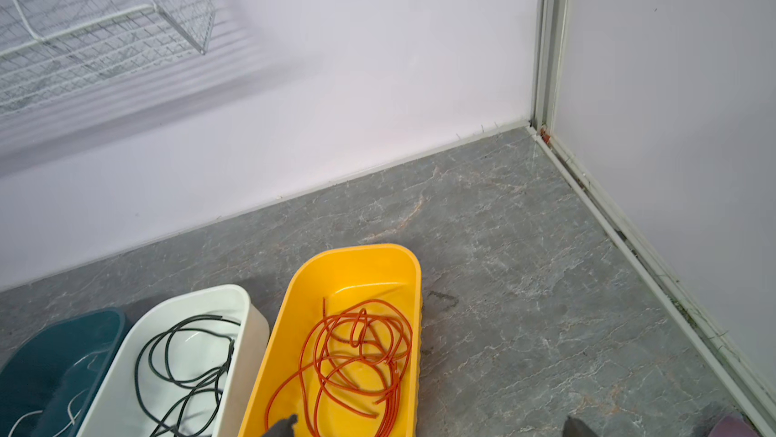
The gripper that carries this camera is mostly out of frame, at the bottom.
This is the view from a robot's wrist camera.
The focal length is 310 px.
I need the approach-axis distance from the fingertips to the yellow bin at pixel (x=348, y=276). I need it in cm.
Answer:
29.9
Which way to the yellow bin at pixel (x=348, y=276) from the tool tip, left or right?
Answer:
left
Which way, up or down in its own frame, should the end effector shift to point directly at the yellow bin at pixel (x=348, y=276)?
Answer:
down
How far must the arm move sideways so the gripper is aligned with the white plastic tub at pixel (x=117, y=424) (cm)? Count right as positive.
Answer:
-34.3
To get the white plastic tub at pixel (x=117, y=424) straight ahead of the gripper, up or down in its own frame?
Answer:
down
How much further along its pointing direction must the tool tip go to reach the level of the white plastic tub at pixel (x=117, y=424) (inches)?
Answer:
6.7
